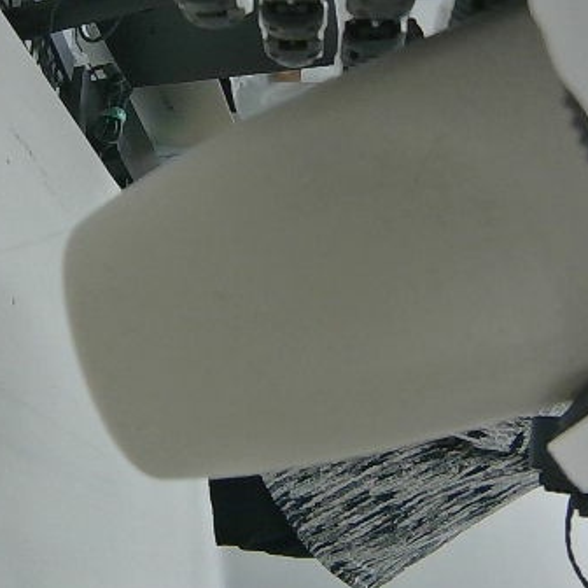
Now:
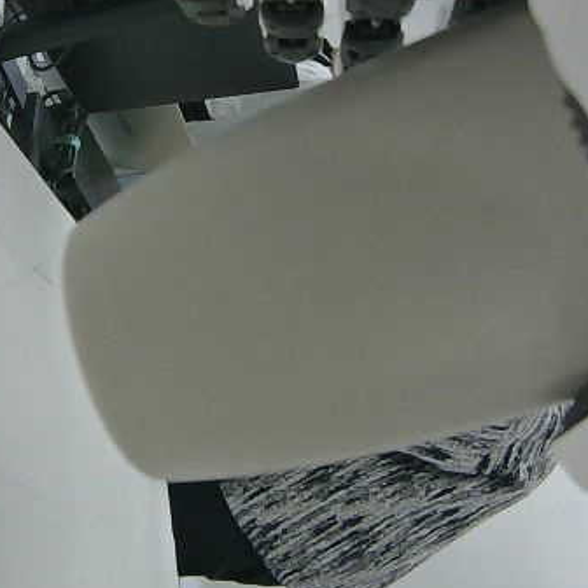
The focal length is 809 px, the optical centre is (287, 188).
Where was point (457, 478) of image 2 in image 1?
[491, 456]
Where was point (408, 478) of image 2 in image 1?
[441, 456]
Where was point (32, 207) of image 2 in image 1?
[84, 174]
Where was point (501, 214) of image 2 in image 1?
moved
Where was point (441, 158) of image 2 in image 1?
moved
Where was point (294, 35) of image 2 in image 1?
on the gripper
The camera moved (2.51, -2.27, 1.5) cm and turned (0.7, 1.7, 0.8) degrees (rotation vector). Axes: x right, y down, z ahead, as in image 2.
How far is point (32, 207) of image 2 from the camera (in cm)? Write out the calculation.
Same point in image 1: (84, 174)
Lens distortion: small
Corrected for the turn = (84, 174) rotated by (-0.7, -1.7, -0.8) degrees = (58, 187)
Shift in x = 58 - 32 = 26 px
Pixels from centre = 58 - 287 = -229 px
Depth = (focal length · move right - pixels from centre · move ahead) / shift = (809 · 2.51 - (-229) · 1.5) / 26 = (2030.59 - (-343.5)) / 26 = 2374.09 / 26 = 91.3 cm
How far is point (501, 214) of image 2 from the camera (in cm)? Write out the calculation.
Same point in image 1: it moved, so can't triangulate
Depth ≈ 11.0 cm
